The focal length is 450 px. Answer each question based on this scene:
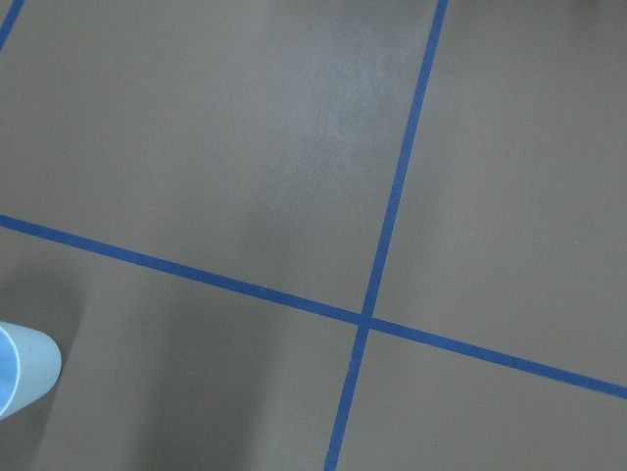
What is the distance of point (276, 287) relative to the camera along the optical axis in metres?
0.401

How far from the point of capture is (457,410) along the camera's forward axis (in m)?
0.391

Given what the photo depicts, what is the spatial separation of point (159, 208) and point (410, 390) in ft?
0.900

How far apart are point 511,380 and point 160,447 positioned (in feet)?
1.004

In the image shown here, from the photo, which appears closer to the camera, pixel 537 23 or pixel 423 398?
pixel 423 398

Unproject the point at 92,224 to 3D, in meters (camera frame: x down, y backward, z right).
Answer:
(-0.008, -0.401, -0.196)

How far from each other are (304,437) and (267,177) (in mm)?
229

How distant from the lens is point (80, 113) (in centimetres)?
42.0

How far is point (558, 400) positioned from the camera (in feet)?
1.308

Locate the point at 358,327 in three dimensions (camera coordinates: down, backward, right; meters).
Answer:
(0.083, -0.399, 0.039)

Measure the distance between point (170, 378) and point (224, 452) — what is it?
7.6 cm

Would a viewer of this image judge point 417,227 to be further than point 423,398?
Yes

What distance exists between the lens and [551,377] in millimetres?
402

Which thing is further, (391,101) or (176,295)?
(391,101)

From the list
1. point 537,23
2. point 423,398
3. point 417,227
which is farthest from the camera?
point 537,23

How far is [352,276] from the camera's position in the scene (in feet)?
1.338

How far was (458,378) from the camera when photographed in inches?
15.62

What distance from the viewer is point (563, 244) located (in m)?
0.427

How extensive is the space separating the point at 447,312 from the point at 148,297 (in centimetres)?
26.4

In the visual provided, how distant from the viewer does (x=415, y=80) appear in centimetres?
45.0

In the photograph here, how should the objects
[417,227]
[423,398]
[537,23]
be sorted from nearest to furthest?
1. [423,398]
2. [417,227]
3. [537,23]

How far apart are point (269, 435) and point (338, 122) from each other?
0.288 m

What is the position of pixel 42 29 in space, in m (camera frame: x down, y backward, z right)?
(-0.197, -0.434, -0.262)
